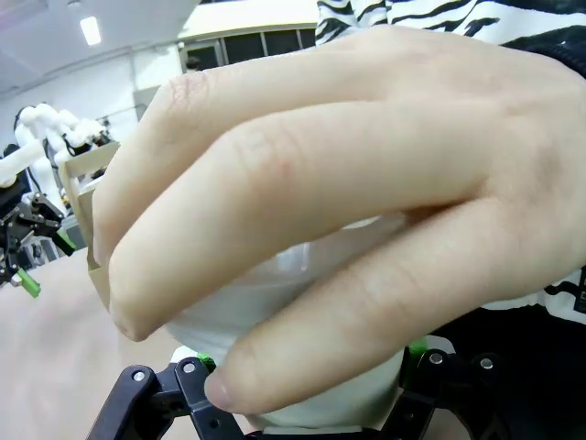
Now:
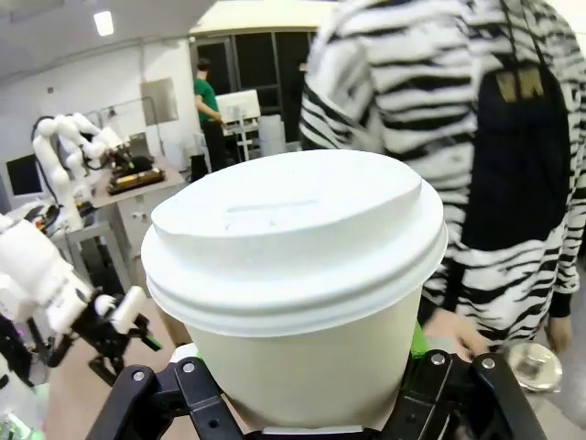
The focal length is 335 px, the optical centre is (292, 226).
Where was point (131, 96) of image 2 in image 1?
[124, 105]
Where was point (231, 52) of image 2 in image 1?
[221, 55]
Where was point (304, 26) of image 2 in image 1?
[293, 23]
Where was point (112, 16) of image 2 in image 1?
[97, 22]
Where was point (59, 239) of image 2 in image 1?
hidden
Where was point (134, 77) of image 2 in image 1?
[126, 86]
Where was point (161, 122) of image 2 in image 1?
hidden
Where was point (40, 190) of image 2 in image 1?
[30, 190]
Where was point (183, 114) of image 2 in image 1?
hidden
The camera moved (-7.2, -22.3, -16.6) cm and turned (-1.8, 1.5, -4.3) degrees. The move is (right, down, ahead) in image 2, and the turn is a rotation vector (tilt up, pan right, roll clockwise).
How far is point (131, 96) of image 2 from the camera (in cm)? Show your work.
Same point in image 1: (124, 105)
Lens distortion: too large to triangulate
Depth: about 529.5 cm
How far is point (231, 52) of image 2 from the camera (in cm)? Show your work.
Same point in image 1: (221, 55)
Lens distortion: too large to triangulate
Depth: about 585.7 cm
